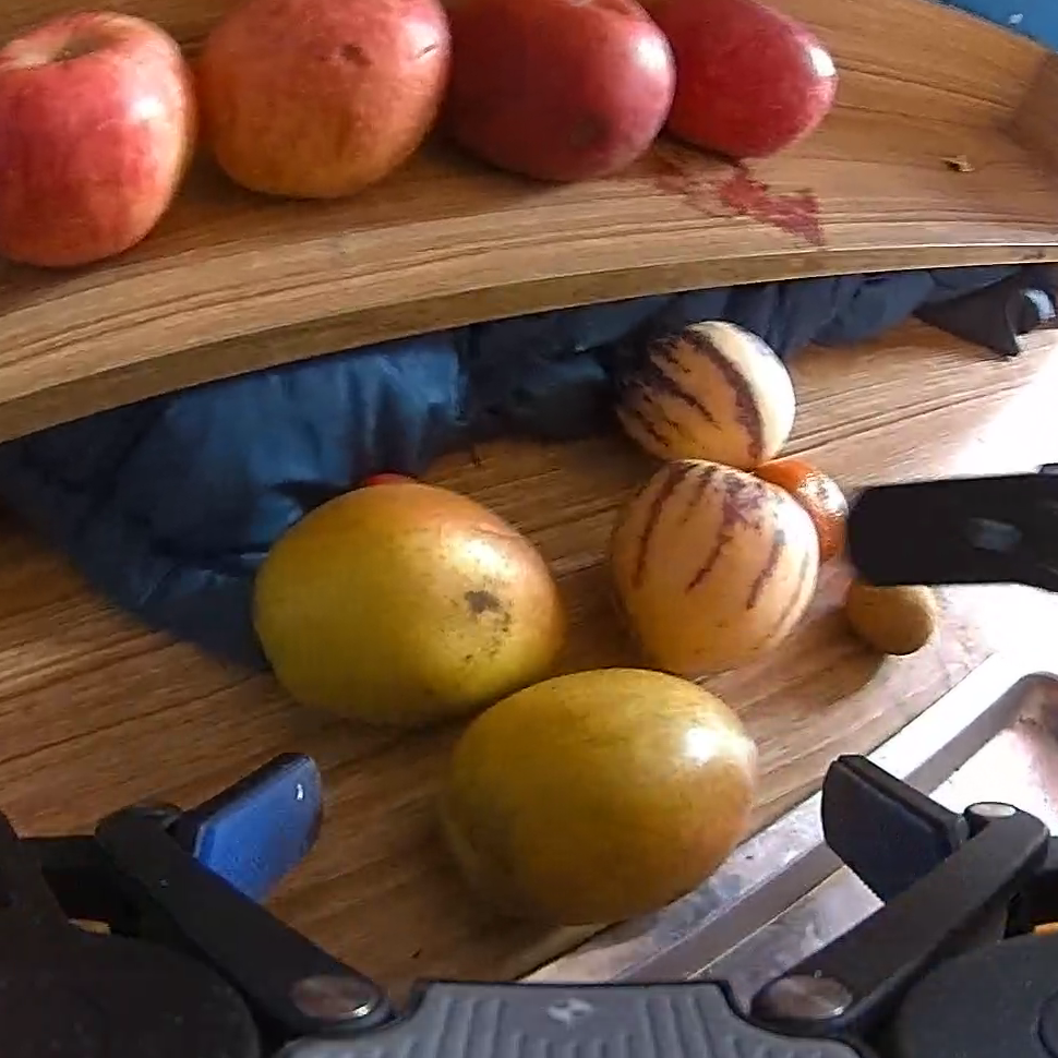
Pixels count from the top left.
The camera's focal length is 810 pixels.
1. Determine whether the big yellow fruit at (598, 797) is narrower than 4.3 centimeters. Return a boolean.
False
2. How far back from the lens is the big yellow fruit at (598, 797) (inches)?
The depth is 5.4 inches.
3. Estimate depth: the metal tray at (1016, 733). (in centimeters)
22.3 centimeters.
